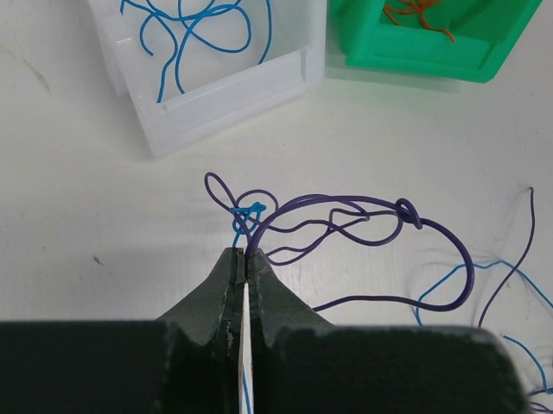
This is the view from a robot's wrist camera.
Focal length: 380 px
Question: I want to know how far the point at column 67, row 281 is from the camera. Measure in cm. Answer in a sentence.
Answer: The range from the camera to the point at column 67, row 281 is 21.0 cm.

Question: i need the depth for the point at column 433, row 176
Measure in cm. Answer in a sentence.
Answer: The range from the camera to the point at column 433, row 176 is 30.0 cm.

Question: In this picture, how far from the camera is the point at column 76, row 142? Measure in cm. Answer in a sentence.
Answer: Seen from the camera, the point at column 76, row 142 lies at a depth of 22.4 cm.

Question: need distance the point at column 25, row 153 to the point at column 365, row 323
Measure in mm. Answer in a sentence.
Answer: The distance from the point at column 25, row 153 to the point at column 365, row 323 is 244 mm.

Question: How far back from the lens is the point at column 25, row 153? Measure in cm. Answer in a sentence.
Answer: The distance between the lens and the point at column 25, row 153 is 21.4 cm.

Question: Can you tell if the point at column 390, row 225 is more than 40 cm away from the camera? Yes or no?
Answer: no

